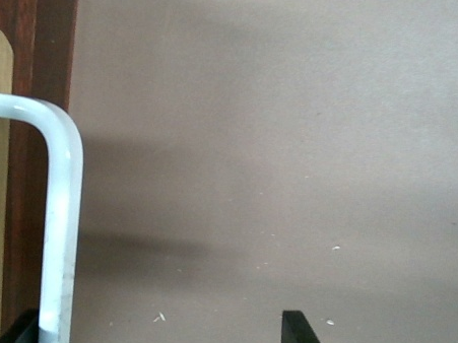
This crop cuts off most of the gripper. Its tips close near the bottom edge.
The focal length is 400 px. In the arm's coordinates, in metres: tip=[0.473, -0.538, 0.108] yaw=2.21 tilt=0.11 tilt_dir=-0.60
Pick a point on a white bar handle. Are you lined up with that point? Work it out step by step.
White bar handle: pixel (55, 124)
Going straight down, the gripper lands at: (193, 248)
Error right in the image ≈ -0.027 m
Error up in the image ≈ 0.085 m
Image right, in the arm's axes = (cos(yaw), sin(yaw)) = (cos(2.21), sin(2.21)) = (-0.597, 0.803)
Image up, in the arm's axes = (-sin(yaw), cos(yaw)) = (-0.803, -0.597)
Move = error right * image right + error up * image up = -0.027 * (-0.597, 0.803) + 0.085 * (-0.803, -0.597) = (-0.052, -0.072) m
Target = tip + move = (0.473, -0.538) + (-0.052, -0.072) = (0.421, -0.610) m
Distance to move = sqrt((-0.052)^2 + (-0.072)^2) = 0.089 m
Lined up (within 0.02 m)? 0.089 >= 0.02, so no
